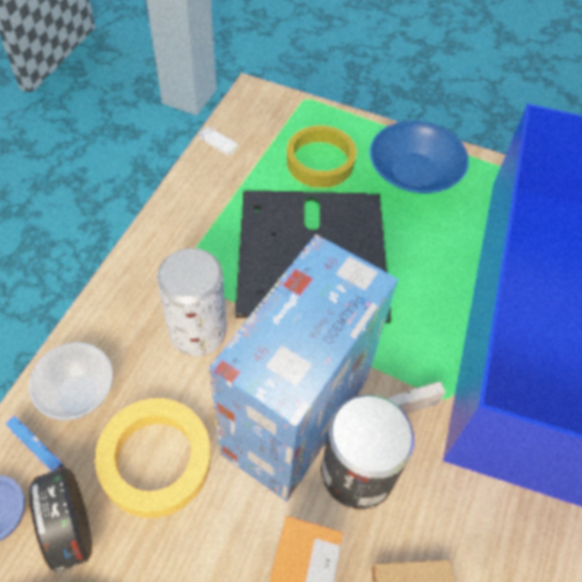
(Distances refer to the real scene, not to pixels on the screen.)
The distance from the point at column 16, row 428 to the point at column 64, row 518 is 0.14 meters.
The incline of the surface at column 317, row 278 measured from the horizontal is 0°.
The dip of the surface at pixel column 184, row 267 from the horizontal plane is 0°.
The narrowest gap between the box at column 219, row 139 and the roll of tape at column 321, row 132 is 0.07 meters.
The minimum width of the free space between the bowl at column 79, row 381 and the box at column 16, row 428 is 0.02 meters.
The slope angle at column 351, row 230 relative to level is 0°.
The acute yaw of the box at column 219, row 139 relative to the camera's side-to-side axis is 37°.
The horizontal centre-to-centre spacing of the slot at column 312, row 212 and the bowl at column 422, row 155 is 0.16 meters.
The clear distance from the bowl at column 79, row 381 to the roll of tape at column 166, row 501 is 0.02 meters.
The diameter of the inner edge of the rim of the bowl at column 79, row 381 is 0.08 meters.
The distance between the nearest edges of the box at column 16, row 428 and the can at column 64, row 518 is 0.01 meters.
